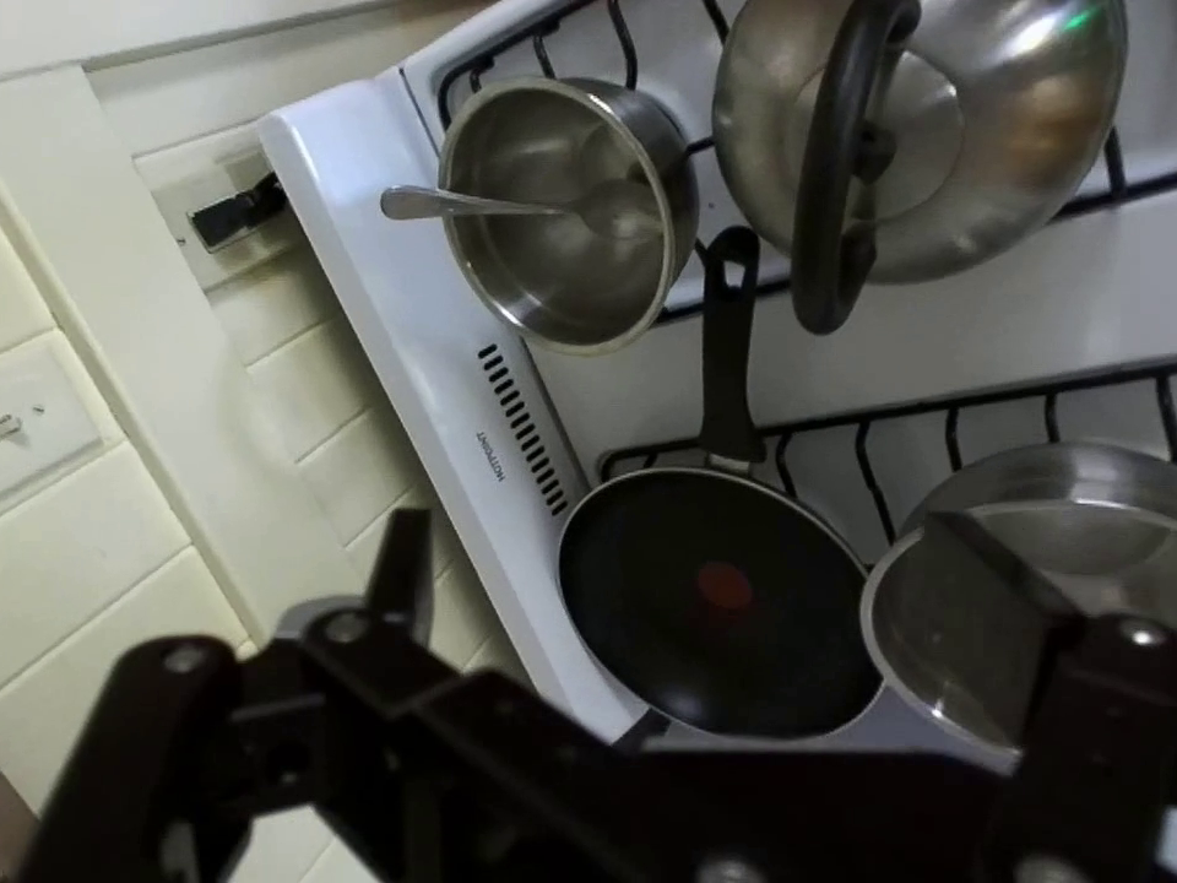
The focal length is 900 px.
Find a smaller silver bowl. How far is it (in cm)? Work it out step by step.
Pixel: (553, 279)
Edges: (483, 299), (654, 99)
Size in the image = √((654 - 483)² + (299 - 99)²) = 263 px
True size ≈ 16.3 cm
Depth = focal length × true size / size in the image = 900 × 16.3 / 263 = 55.8 cm
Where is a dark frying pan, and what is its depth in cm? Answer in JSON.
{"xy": [720, 601], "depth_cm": 72.3}
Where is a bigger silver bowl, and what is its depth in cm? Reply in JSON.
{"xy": [1161, 564], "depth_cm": 52.3}
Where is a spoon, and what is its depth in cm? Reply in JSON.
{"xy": [493, 206], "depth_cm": 57.9}
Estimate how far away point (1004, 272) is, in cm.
54.3
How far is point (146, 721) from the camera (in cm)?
9.6
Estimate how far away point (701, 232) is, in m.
0.621
